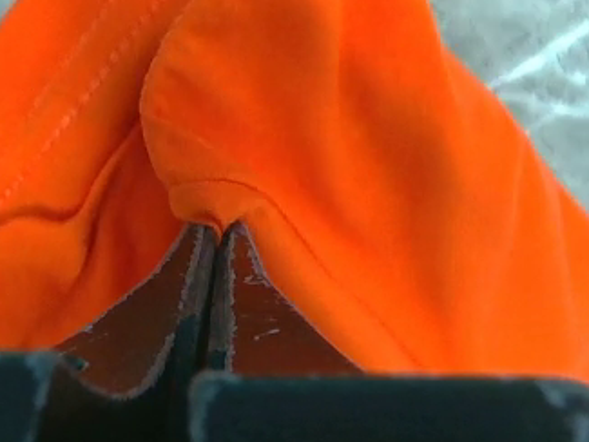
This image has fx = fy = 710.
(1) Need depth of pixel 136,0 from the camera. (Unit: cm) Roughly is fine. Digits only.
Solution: 16
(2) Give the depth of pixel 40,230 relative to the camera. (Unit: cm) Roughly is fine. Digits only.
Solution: 17
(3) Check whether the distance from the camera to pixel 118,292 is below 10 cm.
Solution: no
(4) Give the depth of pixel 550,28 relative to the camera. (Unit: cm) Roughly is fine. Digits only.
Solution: 20
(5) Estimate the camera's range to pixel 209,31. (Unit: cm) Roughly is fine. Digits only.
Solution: 16
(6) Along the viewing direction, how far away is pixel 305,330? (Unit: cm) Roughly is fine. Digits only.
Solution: 9
